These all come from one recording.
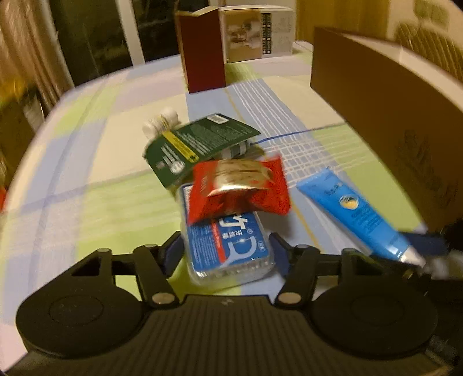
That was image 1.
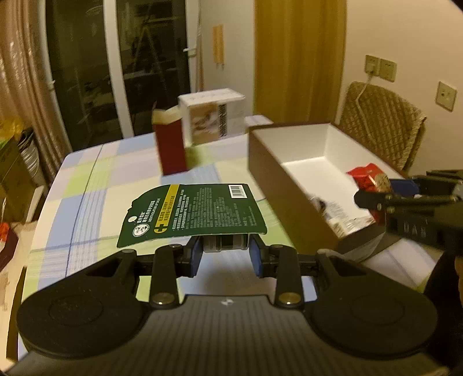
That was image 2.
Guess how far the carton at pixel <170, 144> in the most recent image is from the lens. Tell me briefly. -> Somewhere near 19.2 in.
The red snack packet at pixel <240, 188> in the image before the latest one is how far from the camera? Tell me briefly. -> Roughly 5.0 in from the viewpoint.
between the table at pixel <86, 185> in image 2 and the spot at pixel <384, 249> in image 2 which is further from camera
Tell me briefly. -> The table at pixel <86, 185> in image 2 is further away.
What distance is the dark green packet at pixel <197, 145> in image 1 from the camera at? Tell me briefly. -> Maybe 8.3 in.
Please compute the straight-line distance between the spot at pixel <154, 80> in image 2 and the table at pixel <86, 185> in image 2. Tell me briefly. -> Estimated: 56.5 in.
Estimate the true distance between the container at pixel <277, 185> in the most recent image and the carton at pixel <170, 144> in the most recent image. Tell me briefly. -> Somewhere around 10.5 in.
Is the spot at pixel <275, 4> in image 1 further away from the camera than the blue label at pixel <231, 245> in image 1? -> Yes.
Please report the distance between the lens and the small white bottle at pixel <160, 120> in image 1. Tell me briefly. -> 10.3 in.
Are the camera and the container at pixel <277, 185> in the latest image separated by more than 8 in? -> Yes.
